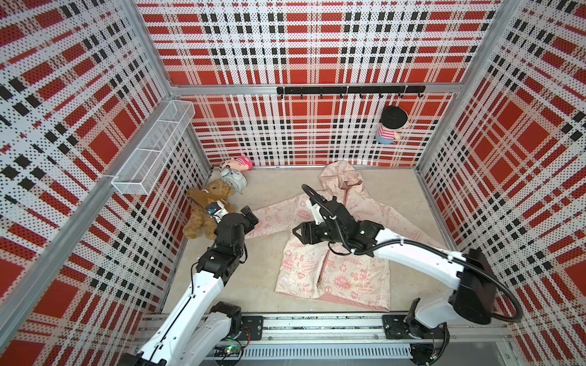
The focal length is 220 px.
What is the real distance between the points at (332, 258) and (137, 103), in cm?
89.9
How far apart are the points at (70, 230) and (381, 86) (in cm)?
106.7
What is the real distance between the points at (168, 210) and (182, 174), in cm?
19.4
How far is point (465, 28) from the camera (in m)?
0.77
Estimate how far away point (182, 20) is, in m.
0.75
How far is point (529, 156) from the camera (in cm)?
66.9
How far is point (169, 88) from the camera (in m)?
0.89
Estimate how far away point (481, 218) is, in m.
0.85
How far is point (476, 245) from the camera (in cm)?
87.9
